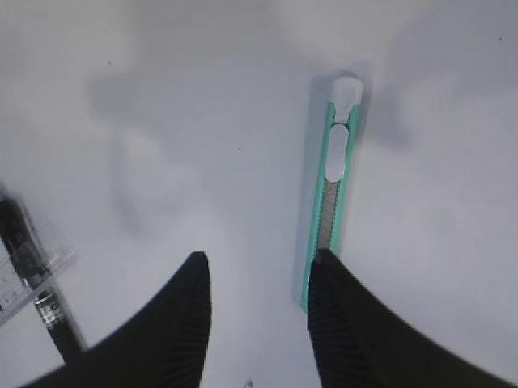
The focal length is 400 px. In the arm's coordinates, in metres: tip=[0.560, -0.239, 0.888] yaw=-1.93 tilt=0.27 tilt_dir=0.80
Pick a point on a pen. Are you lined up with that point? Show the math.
Pen: pixel (32, 279)
Going straight down, the gripper lands at: (296, 173)
Gap right in the picture ≈ -0.158 m
Gap up in the picture ≈ -0.073 m
Picture right, in the arm's axes = (cos(yaw), sin(yaw)) = (cos(-1.93), sin(-1.93)) = (-0.352, -0.936)
Picture up, in the arm's axes = (-sin(yaw), cos(yaw)) = (0.936, -0.352)
Move = gap right × picture right + gap up × picture up = -0.158 × (-0.352, -0.936) + (-0.073) × (0.936, -0.352) = (-0.013, 0.174) m
New position = tip + move = (0.560, -0.239) + (-0.013, 0.174) = (0.547, -0.065) m
Length of the move = √((-0.013)² + 0.174²) = 0.174 m
Lined up (within 0.02 m)? 0.174 ≥ 0.02, so no
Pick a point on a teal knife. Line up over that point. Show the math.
Teal knife: pixel (333, 191)
Going straight down, the gripper lands at: (296, 173)
Gap right in the picture ≈ 0.019 m
Gap up in the picture ≈ -0.006 m
Picture right, in the arm's axes = (cos(yaw), sin(yaw)) = (cos(-1.93), sin(-1.93)) = (-0.352, -0.936)
Picture up, in the arm's axes = (-sin(yaw), cos(yaw)) = (0.936, -0.352)
Move = gap right × picture right + gap up × picture up = 0.019 × (-0.352, -0.936) + (-0.006) × (0.936, -0.352) = (-0.012, -0.016) m
New position = tip + move = (0.560, -0.239) + (-0.012, -0.016) = (0.548, -0.255) m
Length of the move = √((-0.012)² + (-0.016)²) = 0.02000 m
Lined up already (within 0.02 m)? 0.02000 ≥ 0.02, so no
